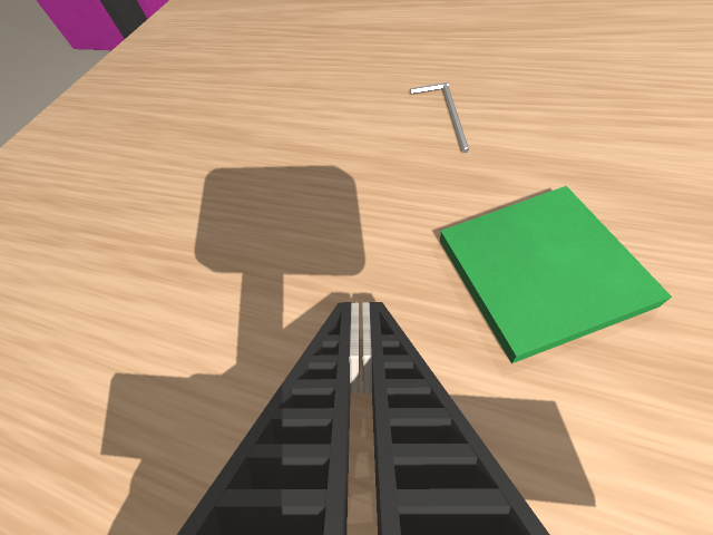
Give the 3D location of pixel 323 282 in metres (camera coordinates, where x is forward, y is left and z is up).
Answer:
(0.139, 0.012, -0.006)

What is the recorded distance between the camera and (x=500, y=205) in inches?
5.76

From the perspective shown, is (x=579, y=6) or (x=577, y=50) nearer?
(x=577, y=50)

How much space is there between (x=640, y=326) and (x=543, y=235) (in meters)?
0.040

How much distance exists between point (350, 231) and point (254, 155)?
0.073 metres

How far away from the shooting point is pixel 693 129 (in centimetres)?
15.3

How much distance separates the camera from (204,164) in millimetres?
187

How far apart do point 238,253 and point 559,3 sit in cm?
23.8

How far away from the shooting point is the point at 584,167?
150 mm

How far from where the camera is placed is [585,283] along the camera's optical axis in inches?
4.58

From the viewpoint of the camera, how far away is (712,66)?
0.171 m

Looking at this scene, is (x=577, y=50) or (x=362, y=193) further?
(x=577, y=50)

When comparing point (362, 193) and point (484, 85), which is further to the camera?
point (484, 85)

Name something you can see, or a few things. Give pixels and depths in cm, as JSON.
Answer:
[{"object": "tile", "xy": [548, 273], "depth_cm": 12.0}, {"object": "hex key", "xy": [451, 109], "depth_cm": 17.8}]

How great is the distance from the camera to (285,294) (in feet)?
0.455

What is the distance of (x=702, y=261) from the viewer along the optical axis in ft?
0.400

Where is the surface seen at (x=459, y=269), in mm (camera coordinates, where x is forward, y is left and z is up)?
(130, -36, -1)
